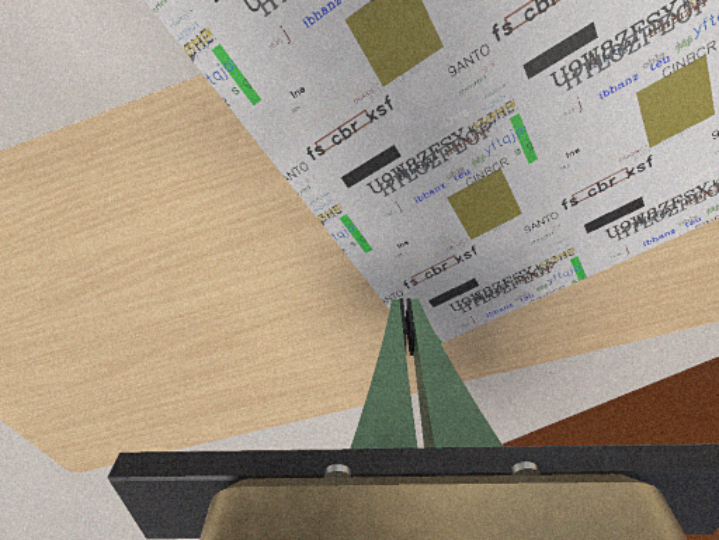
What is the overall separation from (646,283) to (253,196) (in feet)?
0.787

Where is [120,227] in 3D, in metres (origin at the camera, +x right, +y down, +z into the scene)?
(-0.128, -0.023, 0.237)

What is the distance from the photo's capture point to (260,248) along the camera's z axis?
248mm

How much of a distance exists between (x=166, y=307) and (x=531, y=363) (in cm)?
24.6

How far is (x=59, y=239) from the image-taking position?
0.787ft

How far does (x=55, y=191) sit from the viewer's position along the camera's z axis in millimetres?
224

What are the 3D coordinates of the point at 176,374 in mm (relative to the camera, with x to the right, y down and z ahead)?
(-126, 72, 305)

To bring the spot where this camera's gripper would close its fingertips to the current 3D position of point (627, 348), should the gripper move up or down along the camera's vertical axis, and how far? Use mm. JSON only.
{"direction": "down", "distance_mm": 42}

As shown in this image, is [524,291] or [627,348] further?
[627,348]

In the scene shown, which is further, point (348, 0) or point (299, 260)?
point (299, 260)

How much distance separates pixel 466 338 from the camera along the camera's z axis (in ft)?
0.966

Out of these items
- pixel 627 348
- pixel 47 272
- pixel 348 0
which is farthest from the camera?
pixel 627 348

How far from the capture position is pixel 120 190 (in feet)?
0.737

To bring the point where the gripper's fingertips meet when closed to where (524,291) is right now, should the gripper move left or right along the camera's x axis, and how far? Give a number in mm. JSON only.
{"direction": "right", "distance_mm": 88}

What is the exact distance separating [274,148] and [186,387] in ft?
0.626

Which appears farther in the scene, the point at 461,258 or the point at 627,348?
the point at 627,348

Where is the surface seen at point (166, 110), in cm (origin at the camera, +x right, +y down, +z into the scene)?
(-8.8, -7.3, 20.3)

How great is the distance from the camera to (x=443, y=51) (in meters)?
0.192

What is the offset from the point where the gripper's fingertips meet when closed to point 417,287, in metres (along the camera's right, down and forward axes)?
(0.021, -0.002, 0.131)

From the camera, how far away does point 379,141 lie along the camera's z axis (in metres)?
0.214

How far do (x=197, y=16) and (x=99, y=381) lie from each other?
0.813ft

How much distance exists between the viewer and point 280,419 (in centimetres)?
33.8

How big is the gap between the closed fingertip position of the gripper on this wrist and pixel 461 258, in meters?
0.129

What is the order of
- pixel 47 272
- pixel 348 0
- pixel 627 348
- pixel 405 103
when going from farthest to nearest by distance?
pixel 627 348 > pixel 47 272 > pixel 405 103 > pixel 348 0

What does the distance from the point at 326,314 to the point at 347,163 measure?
10.0 cm

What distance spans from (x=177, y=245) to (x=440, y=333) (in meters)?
0.170

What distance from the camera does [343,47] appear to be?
0.622ft
